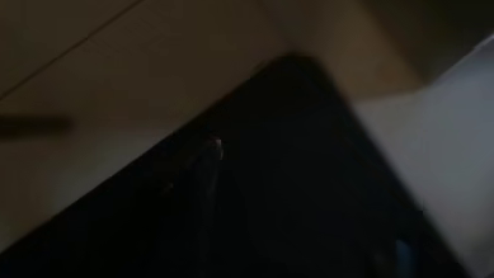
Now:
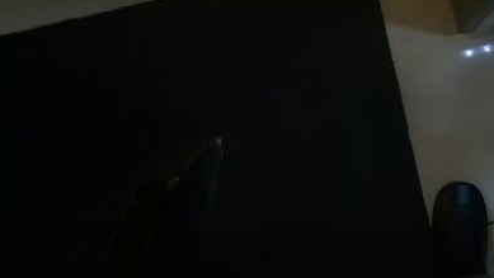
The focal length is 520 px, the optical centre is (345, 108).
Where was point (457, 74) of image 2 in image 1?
[434, 123]
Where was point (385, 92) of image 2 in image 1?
[378, 168]
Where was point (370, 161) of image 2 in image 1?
[391, 240]
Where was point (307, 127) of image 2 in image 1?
[319, 232]
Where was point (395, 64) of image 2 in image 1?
[376, 137]
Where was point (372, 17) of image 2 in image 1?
[336, 102]
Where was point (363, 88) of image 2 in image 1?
[356, 172]
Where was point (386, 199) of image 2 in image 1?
[422, 270]
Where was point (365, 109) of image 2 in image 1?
[366, 193]
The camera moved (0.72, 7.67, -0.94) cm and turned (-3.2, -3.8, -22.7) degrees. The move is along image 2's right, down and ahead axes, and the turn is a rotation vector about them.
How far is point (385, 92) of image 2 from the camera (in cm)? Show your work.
Same point in image 1: (378, 168)
Lens distortion: small
With the camera's turn undone = (378, 168) rotated by (3.2, 3.8, 22.7) degrees = (392, 154)
Shift in y = 154 - 92 = 62 px
Pixels from centre = 154 - 108 = 46 px
Depth = (focal length × move down - pixels from centre × move ahead) / shift = (520 × 7.67 - 46 × (-0.94)) / 62 = (3988.4 - (-43.24)) / 62 = 4031.64 / 62 = 65.0 cm
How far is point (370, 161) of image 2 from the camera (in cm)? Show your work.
Same point in image 1: (391, 240)
Lens distortion: small
With the camera's turn undone = (391, 240) rotated by (3.2, 3.8, 22.7) degrees = (376, 225)
Shift in y = 225 - 161 = 64 px
Pixels from centre = 225 - 108 = 117 px
Depth = (focal length × move down - pixels from centre × move ahead) / shift = (520 × 7.67 - 117 × (-0.94)) / 64 = (3988.4 - (-109.98)) / 64 = 4098.38 / 64 = 64.0 cm
